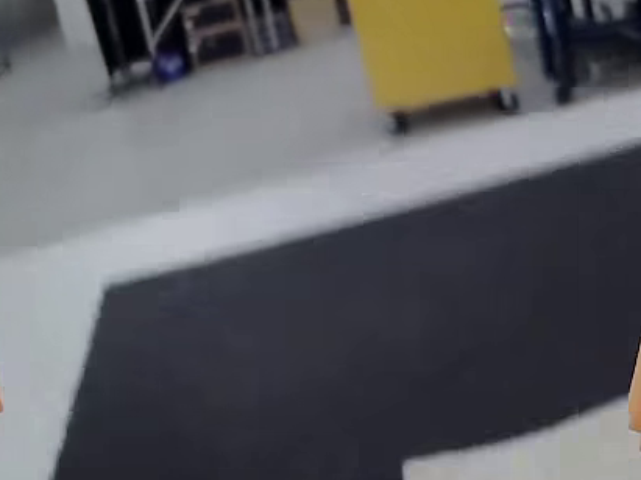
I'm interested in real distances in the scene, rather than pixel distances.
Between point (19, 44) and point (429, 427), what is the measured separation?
26.726 ft

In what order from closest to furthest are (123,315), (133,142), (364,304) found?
(364,304), (123,315), (133,142)

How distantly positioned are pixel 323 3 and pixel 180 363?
19.208 feet

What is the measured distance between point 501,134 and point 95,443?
2.248 feet

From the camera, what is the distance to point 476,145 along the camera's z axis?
106.4 centimetres

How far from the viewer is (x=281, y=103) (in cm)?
486.6

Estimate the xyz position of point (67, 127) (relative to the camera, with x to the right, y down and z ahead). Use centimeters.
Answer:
(-176.3, -77.8, 575.8)

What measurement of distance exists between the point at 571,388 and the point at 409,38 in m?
3.150

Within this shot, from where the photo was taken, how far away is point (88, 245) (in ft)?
3.451

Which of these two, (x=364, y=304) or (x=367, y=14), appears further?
(x=367, y=14)

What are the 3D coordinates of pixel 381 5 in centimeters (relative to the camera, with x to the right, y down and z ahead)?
(25.5, -97.6, 348.6)

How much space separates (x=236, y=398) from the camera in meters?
0.631

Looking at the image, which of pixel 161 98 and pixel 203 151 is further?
pixel 161 98

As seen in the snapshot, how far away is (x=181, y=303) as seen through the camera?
0.815 metres

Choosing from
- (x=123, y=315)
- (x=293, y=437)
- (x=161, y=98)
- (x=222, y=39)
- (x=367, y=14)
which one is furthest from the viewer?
(x=222, y=39)

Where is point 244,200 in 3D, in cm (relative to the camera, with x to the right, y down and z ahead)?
(-9.5, -4.9, 107.6)

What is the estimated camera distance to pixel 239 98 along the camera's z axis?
529.7 cm

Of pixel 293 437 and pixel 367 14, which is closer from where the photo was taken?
pixel 293 437

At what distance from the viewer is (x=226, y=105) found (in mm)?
5192

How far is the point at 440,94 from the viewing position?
362.0 cm

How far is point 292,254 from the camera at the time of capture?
87.1 centimetres

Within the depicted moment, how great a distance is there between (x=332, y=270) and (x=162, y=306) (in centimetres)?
16.8

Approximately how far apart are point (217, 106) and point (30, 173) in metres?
1.221
